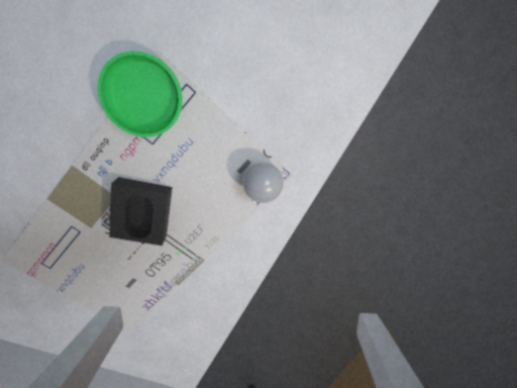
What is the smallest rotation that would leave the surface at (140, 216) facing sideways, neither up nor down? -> approximately 90°
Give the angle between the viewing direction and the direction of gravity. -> approximately 24°
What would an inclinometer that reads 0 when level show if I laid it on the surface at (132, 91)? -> approximately 0°
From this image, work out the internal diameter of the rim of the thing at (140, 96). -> approximately 9.3cm
